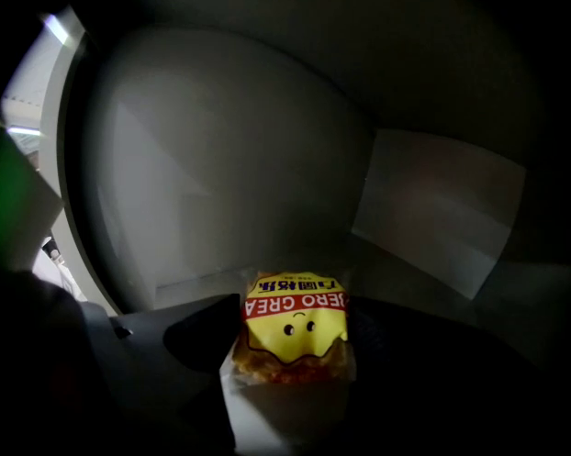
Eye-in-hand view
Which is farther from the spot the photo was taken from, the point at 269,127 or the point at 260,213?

the point at 260,213

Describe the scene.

A wrist camera looks into a dim, grey, box-like space. A small wrapped item with a yellow and red label and a cartoon face is near the bottom centre, between dark shapes that look like gripper fingers. A brighter area with lights shows at the left edge.

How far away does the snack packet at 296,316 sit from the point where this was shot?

0.067 m

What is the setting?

It is the dim inside of a grey, box-like container.

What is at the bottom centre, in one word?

Snack

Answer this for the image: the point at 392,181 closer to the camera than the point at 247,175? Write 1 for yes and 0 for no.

0

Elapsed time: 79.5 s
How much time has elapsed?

79.5 seconds

